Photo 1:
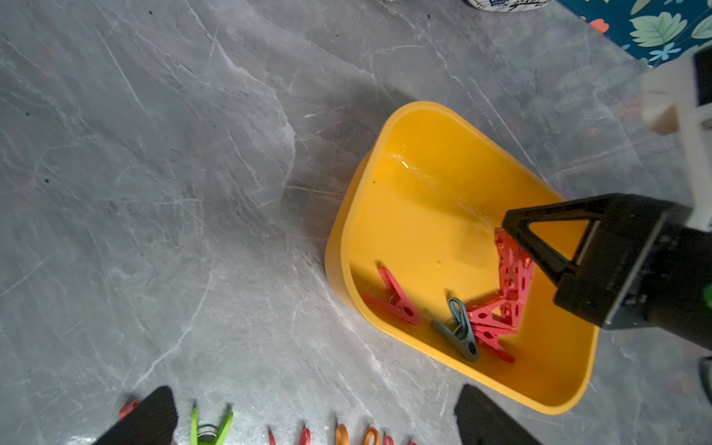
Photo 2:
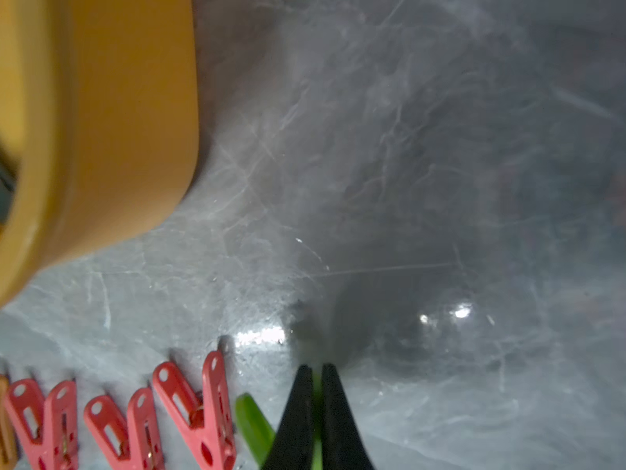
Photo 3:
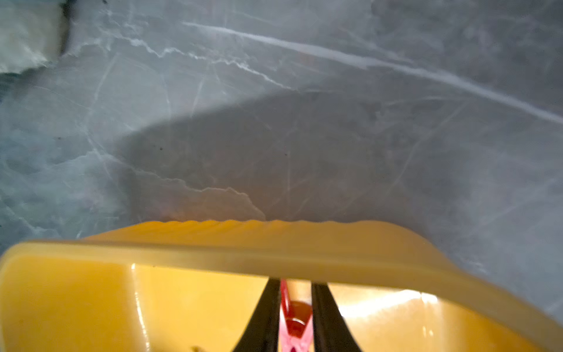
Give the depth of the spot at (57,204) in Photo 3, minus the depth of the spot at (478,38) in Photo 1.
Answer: -18.2 cm
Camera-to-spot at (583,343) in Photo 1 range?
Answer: about 26.4 cm
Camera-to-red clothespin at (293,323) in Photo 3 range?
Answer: about 12.3 cm
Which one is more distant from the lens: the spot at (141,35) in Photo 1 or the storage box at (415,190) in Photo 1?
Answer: the storage box at (415,190) in Photo 1
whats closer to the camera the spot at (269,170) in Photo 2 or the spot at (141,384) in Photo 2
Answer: the spot at (269,170) in Photo 2
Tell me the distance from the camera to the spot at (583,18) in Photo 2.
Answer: about 8.3 cm
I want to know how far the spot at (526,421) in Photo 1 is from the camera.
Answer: about 30.8 cm
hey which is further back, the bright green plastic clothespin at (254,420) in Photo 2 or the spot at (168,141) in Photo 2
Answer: the bright green plastic clothespin at (254,420) in Photo 2
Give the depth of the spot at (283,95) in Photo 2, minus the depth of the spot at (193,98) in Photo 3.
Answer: -3.4 cm
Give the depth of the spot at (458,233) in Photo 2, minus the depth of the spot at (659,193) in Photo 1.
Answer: -39.3 cm
